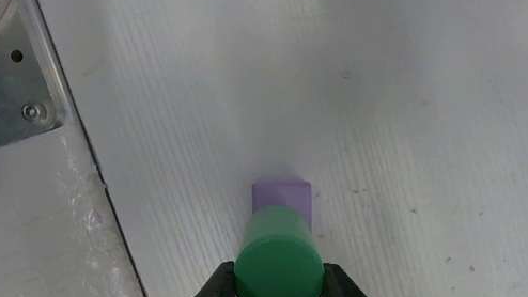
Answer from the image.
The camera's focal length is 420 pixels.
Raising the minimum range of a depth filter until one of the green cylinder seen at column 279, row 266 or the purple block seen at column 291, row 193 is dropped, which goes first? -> The green cylinder
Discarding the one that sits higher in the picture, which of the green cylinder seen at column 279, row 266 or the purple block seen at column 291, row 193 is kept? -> The green cylinder
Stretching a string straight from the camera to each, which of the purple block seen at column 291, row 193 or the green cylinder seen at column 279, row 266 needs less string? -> The green cylinder
